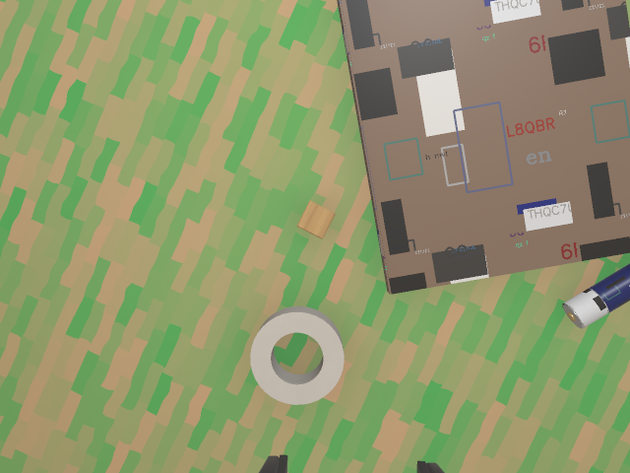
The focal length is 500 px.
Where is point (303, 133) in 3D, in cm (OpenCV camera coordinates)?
(-0.7, -6.5, 31.7)

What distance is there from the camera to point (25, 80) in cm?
31.9

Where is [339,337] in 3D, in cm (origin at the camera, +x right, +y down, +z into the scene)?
(1.5, 6.1, 30.5)

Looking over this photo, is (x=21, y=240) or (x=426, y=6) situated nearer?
(x=426, y=6)

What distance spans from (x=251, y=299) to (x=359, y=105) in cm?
13.8

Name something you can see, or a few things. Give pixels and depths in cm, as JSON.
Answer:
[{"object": "block", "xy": [316, 220], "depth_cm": 30.2}, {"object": "battery", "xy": [599, 299], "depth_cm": 30.2}, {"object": "book", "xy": [491, 133], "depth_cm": 30.1}]

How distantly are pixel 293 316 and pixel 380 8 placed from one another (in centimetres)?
19.1

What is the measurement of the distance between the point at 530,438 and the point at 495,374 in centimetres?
4.7

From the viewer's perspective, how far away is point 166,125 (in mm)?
319

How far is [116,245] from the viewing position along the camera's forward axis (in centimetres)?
32.3

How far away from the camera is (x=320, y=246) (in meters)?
0.321

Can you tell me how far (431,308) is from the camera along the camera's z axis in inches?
12.65

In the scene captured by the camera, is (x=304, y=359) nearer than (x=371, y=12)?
No

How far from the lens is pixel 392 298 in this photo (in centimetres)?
32.1

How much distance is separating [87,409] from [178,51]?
0.781 feet

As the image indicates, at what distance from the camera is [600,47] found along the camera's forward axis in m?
0.297

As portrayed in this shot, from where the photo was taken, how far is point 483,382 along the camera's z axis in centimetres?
32.3
